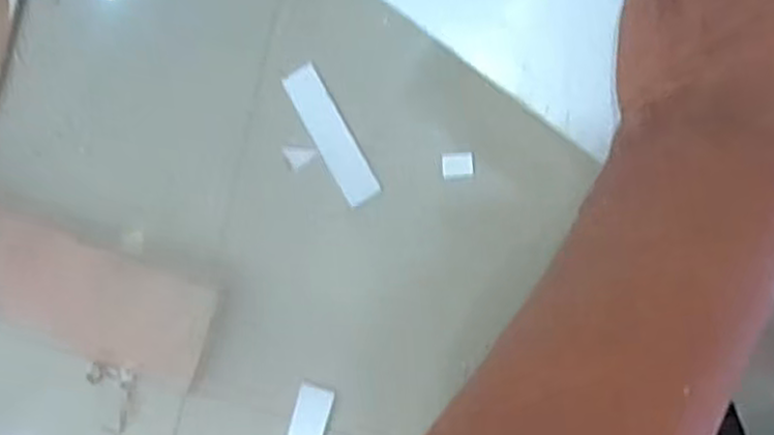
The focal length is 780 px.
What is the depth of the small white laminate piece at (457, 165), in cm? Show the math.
Edges: (441, 165), (474, 165)
True span ~ 2.4 cm
Apparent span = 474 - 441 = 33 px
Depth = focal length * true span / apparent span = 780 * 2.4 / 33 = 56.7 cm
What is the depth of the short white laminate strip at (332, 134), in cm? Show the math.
Edges: (295, 71), (367, 200)
True span ~ 10.9 cm
Apparent span = sqrt((367 - 295)**2 + (200 - 71)**2) = 148 px
Depth = focal length * true span / apparent span = 780 * 10.9 / 148 = 57.4 cm
